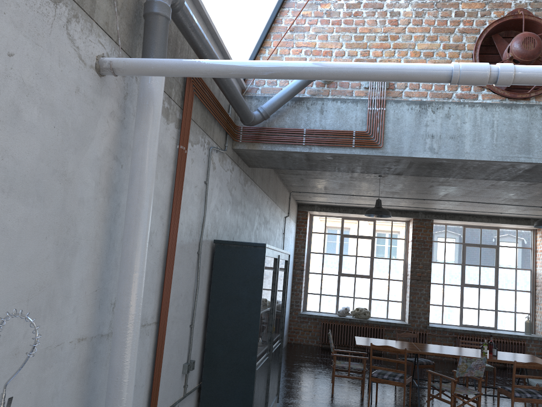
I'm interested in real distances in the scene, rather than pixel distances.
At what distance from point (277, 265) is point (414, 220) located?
329 inches

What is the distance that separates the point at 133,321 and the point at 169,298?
122cm

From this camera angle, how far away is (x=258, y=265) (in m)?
5.11

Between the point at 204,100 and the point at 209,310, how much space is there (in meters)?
2.16

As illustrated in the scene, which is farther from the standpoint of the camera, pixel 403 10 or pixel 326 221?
pixel 326 221

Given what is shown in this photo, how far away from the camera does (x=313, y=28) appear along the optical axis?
6056 mm

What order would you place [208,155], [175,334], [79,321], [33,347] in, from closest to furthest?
1. [33,347]
2. [79,321]
3. [175,334]
4. [208,155]

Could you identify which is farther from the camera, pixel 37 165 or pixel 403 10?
pixel 403 10

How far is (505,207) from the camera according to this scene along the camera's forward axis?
11.5 meters

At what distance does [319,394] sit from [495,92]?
216 inches

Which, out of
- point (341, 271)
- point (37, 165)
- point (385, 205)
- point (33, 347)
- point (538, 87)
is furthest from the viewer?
point (341, 271)

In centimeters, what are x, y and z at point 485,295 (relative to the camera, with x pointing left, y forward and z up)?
(-604, 1379, -257)

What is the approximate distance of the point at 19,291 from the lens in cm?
219

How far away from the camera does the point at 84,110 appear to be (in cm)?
262

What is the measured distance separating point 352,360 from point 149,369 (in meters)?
8.85

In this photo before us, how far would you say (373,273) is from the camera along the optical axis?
14301 millimetres

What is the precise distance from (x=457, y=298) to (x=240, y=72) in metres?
13.0

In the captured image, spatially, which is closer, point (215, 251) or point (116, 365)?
point (116, 365)

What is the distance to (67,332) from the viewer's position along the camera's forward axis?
2.59 meters

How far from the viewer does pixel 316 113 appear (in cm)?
579

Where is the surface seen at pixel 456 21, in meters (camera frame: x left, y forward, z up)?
(-2.20, 5.81, 2.15)

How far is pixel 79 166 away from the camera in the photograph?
2602 mm

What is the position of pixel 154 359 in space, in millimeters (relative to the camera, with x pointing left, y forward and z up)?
(913, 3842, -1218)
